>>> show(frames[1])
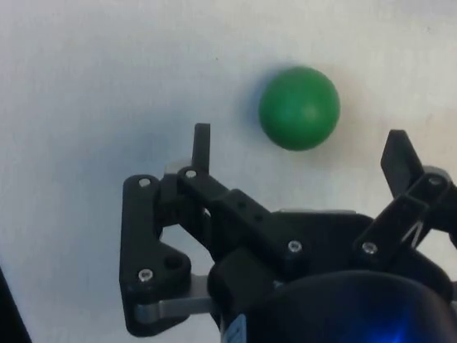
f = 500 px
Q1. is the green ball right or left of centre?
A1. Right.

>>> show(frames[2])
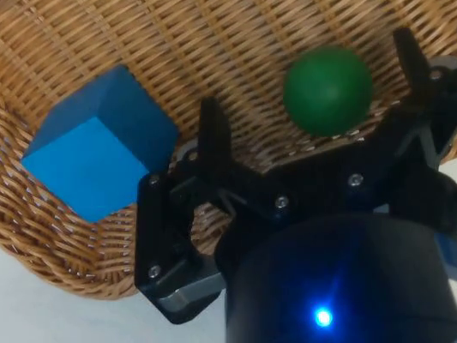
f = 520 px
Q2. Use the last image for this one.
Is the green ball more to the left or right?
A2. Right.

